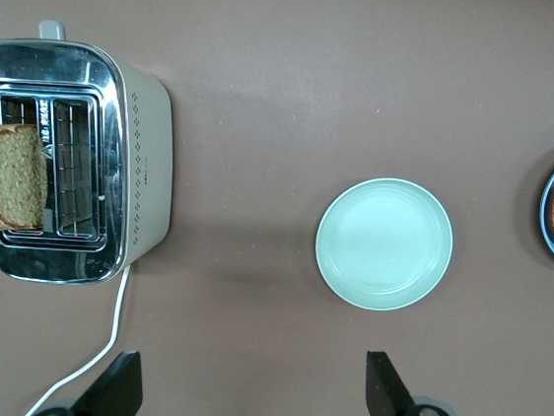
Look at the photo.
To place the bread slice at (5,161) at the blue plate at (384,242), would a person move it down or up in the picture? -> Down
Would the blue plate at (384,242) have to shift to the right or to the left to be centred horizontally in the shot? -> Left
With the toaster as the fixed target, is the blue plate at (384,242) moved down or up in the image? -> Up
